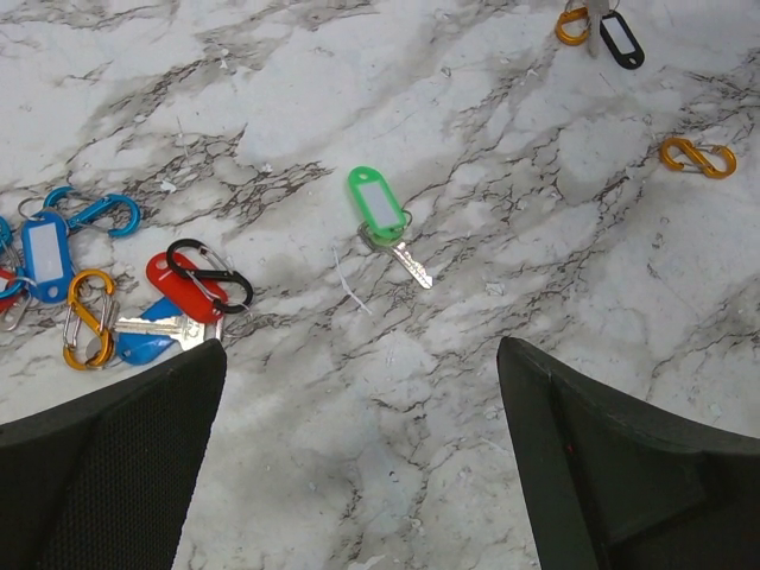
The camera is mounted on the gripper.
Seen from the wrist camera, is moving the green key tag at pixel (x=384, y=214) toward the blue tag at pixel (x=43, y=234) a move to the right or to the left? left
Which side should the red tag at pixel (x=181, y=291) be moved toward, right or left in this photo, to come in line with the gripper? right
Straight-line distance from the fingertips of the gripper to the blue clip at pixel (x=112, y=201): at most 45 cm? Answer yes or no. Yes.
Which side is the black carabiner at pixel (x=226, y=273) on compared to the green key tag at pixel (x=384, y=214) in the image, right or left? left
Up or down in the image: which way must the blue clip move to reach the red tag at pixel (x=181, y=291)? down
